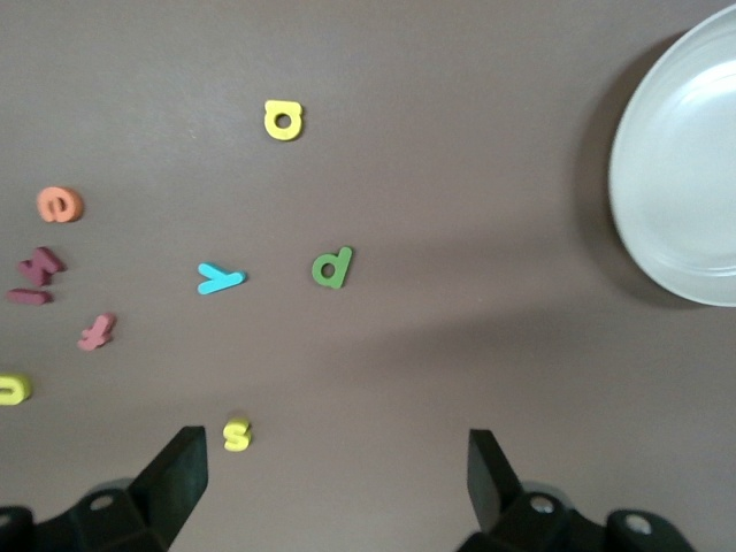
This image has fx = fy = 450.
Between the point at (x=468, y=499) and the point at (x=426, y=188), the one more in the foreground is the point at (x=426, y=188).
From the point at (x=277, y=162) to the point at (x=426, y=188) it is 10.7 cm.
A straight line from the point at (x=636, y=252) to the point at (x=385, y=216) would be 17.8 cm long.
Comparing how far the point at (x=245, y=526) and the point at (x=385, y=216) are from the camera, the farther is the point at (x=245, y=526).
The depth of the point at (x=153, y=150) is 31.3 cm.
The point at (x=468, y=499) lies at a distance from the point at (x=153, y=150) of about 37.4 cm.
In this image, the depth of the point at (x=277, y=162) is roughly 31.5 cm.
